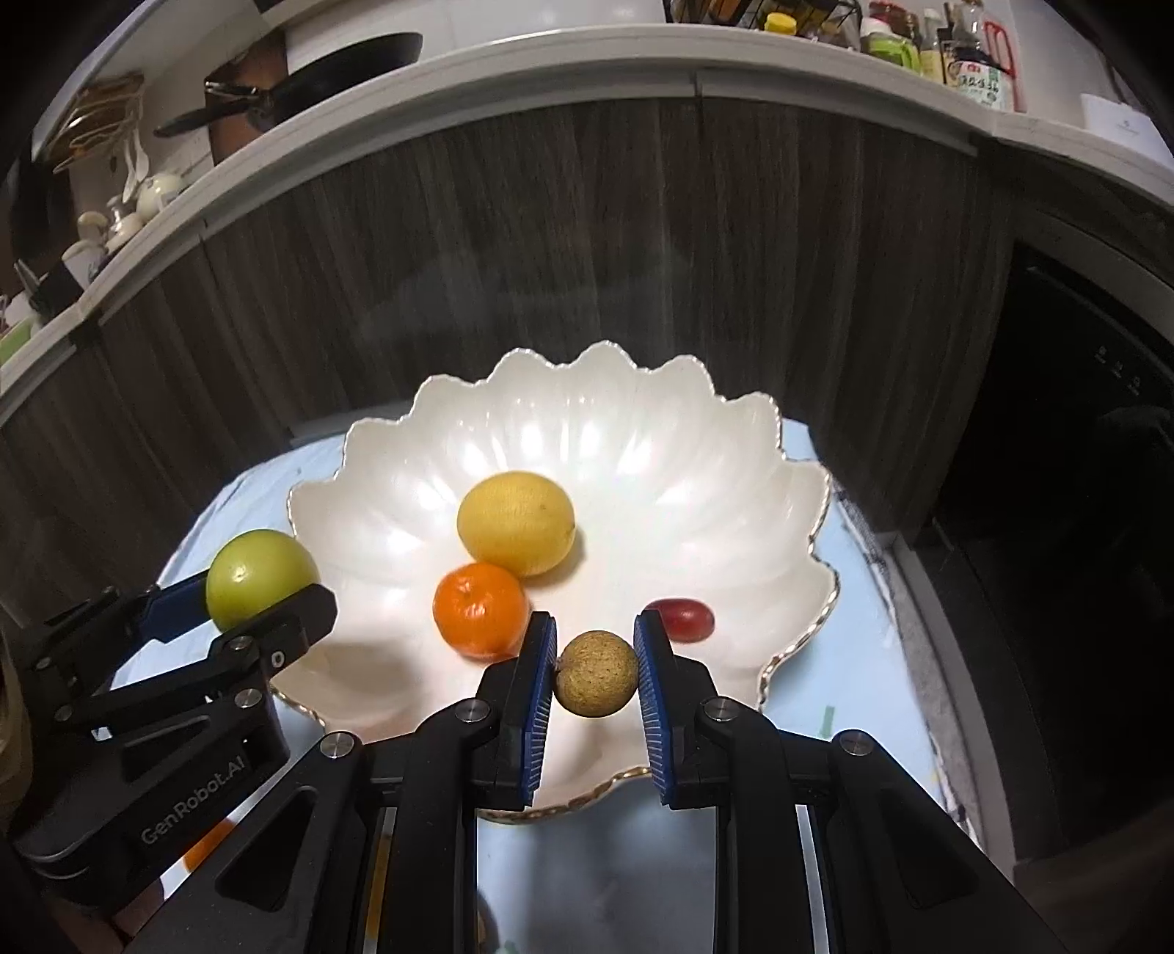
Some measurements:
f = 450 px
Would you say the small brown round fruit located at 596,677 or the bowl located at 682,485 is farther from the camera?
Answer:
The bowl.
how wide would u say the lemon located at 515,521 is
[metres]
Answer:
0.06 metres.
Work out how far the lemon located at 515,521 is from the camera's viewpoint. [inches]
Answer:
8 inches.
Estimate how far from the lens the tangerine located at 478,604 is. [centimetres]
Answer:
19 centimetres.
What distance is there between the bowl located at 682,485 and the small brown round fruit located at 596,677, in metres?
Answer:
0.19 metres.
